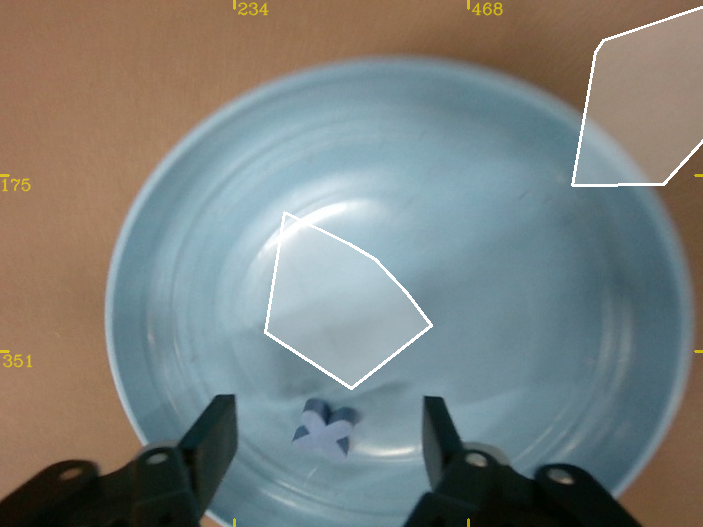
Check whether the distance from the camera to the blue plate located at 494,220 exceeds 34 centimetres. nope
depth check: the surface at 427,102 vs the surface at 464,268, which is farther the surface at 464,268
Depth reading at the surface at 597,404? 16.2 centimetres
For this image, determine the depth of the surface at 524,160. 13.8 centimetres
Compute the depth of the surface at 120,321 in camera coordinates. 15.1 centimetres
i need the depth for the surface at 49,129 15.7 centimetres
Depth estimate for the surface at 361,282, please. 16.1 centimetres
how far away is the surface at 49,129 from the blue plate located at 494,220 16.7 centimetres
